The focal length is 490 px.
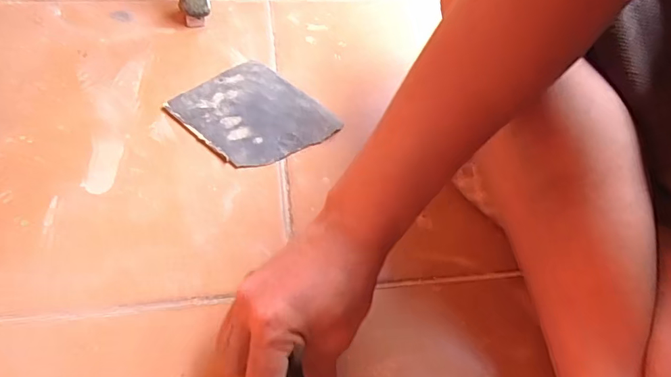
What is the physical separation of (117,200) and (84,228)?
0.034 metres

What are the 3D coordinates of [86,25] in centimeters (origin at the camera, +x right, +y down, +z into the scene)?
(-28.7, -18.8, 56.3)

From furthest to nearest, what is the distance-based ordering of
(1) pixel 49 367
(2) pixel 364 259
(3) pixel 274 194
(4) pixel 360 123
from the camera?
1. (4) pixel 360 123
2. (3) pixel 274 194
3. (1) pixel 49 367
4. (2) pixel 364 259

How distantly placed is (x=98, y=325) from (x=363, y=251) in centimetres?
20.6

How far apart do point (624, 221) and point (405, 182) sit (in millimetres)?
135

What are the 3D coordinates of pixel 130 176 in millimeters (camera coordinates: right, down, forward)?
(-181, -11, 431)

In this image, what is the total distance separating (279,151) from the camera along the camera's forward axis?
458 millimetres

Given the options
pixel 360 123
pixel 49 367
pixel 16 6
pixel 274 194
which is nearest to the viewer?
pixel 49 367

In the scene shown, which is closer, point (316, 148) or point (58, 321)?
point (58, 321)

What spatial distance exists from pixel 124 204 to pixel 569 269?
0.343 meters

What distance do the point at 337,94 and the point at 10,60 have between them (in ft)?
1.135

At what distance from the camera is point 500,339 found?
0.361 meters

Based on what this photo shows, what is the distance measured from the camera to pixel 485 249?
1.330 feet

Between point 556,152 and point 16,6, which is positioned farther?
point 16,6

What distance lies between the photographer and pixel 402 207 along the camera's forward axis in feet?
0.939

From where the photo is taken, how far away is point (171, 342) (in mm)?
344

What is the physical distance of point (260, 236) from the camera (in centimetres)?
40.1

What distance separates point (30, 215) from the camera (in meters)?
0.398

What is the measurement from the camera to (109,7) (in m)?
0.589

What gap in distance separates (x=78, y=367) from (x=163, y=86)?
0.950 ft

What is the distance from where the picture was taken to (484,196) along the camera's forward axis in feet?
1.343

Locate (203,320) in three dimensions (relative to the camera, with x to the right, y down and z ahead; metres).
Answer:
(-0.095, 0.096, 0.353)

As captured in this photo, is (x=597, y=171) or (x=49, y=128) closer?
(x=597, y=171)
